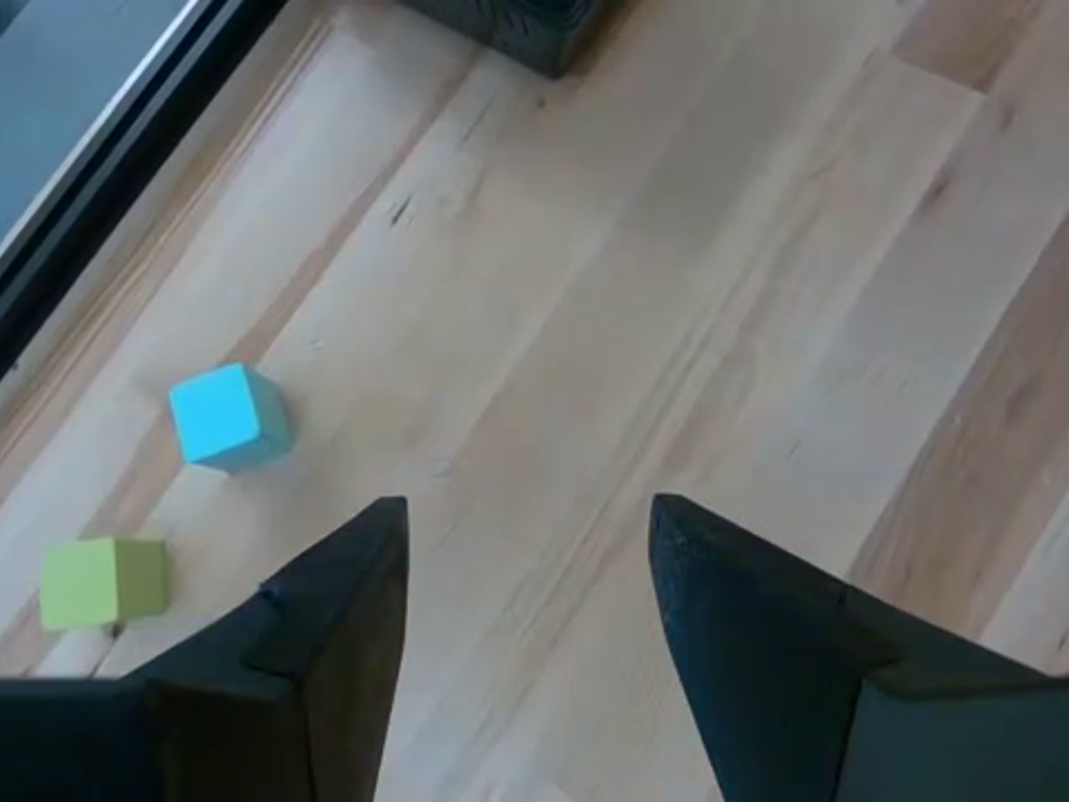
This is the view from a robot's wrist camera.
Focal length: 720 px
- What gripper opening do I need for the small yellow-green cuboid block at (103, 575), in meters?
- 0.029 meters
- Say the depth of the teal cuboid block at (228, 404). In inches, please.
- 10.1 inches
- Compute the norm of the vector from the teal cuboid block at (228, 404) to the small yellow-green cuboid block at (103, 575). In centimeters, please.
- 7.4 centimeters
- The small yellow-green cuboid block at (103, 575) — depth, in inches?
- 9.9 inches
